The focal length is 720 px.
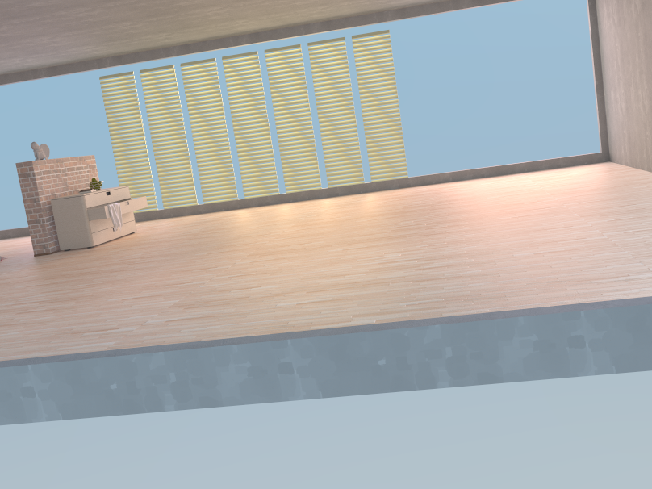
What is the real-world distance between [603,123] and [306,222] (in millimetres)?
4668

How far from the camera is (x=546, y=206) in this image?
20.3 feet

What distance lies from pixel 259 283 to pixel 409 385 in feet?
6.97

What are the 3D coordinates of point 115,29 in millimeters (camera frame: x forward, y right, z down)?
(8597, -2500, -2561)

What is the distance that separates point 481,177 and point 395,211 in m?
3.04

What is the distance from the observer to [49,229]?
26.9ft

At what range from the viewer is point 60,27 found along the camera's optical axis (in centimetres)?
804

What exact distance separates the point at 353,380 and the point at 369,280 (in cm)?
157

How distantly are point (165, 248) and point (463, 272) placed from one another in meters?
3.98

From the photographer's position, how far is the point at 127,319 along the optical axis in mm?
4102

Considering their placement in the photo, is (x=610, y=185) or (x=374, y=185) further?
(x=374, y=185)

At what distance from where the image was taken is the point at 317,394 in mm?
2672

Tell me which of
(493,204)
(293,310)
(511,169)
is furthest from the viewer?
(511,169)

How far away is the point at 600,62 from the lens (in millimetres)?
9487

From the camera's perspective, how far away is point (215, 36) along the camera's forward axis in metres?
10.1

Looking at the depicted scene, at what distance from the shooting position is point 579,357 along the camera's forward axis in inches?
97.7

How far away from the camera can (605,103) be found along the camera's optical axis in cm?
949

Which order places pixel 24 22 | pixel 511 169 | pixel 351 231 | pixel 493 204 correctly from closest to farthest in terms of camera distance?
pixel 351 231
pixel 493 204
pixel 24 22
pixel 511 169

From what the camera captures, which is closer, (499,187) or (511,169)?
(499,187)

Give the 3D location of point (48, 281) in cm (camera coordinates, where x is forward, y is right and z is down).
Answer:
(608, -231, 31)

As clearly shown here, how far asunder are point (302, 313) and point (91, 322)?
134 cm

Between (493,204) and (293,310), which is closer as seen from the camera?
(293,310)

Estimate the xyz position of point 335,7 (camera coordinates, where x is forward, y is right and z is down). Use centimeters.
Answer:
(908, 12, -302)
